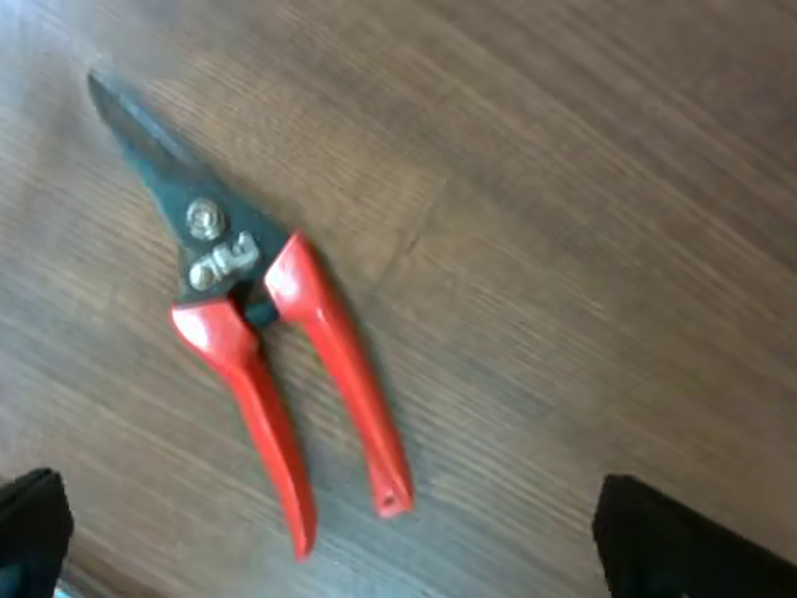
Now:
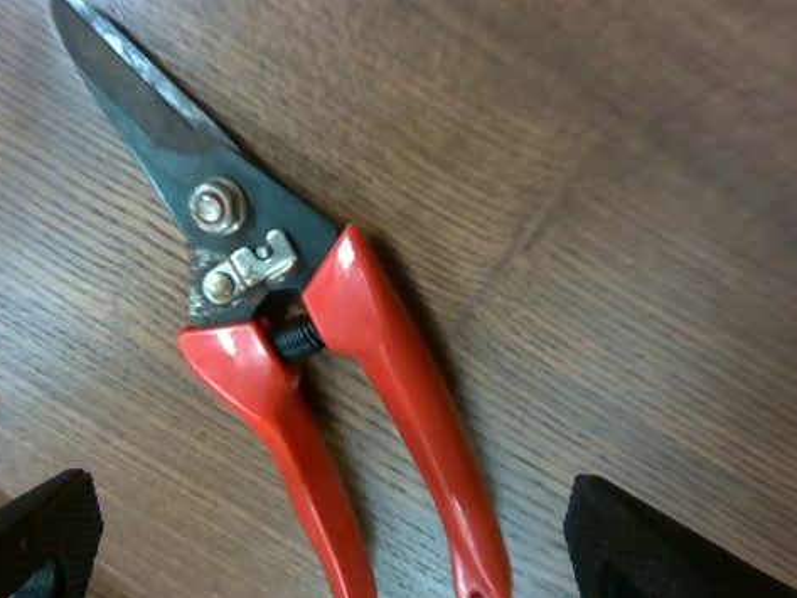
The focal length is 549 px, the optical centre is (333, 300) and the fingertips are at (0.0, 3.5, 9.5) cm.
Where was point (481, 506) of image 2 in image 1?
[388, 426]
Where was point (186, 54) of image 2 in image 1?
[181, 122]
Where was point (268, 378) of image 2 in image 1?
[238, 338]
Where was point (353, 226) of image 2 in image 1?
[299, 232]
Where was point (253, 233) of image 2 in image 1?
[229, 238]
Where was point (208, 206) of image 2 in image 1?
[201, 217]
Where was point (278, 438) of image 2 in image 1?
[246, 383]
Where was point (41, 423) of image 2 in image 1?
[36, 402]
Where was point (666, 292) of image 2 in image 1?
[493, 279]
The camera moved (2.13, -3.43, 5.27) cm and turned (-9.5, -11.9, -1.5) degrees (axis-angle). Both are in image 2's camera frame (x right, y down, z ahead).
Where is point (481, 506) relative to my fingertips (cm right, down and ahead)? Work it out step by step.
Same point in image 1: (388, 426)
Lens distortion: small
Without the rotation = (388, 426) rotated by (9.5, 11.9, 1.5) degrees = (502, 339)
Disparity in y = 339 - 506 = -167 px
Pixels from centre = 339 - 300 = 39 px
Depth = (focal length · move down - pixels from centre · move ahead) / disparity = (549 · (-3.43) - 39 · 5.27) / (-167) = (-1883.07 - 205.53) / (-167) = -2088.6 / (-167) = 12.5 cm
Right of the camera = (x - centre x) · depth / focal length = (481 - 333) · 12.5 / 549 = 3.4 cm
Down from the camera = (y - centre y) · depth / focal length = (506 - 300) · 12.5 / 549 = 4.7 cm
Offset = (right, down, depth) - fingertips = (3.4, 4.7, 12.5) - (0.0, 3.5, 9.5) = (3.4, 1.2, 3.0) cm
Is that point where the fingertips would close? no
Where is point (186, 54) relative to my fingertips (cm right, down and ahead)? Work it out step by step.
Same point in image 1: (181, 122)
Lens distortion: small
Without the rotation = (181, 122) rotated by (9.5, 11.9, 1.5) degrees = (299, 20)
Disparity in x = 299 - 186 = 113 px
Pixels from centre = 299 - 333 = -34 px
Depth = (focal length · move right - pixels from centre · move ahead) / disparity = (549 · 2.13 - (-34) · 5.27) / 113 = (1169.37 - (-179.18)) / 113 = 1348.55 / 113 = 11.9 cm
Right of the camera = (x - centre x) · depth / focal length = (186 - 333) · 11.9 / 549 = -3.2 cm
Down from the camera = (y - centre y) · depth / focal length = (54 - 300) · 11.9 / 549 = -5.3 cm
Offset = (right, down, depth) - fingertips = (-3.2, -5.3, 11.9) - (0.0, 3.5, 9.5) = (-3.2, -8.8, 2.4) cm
Is that point where the fingertips would close? no
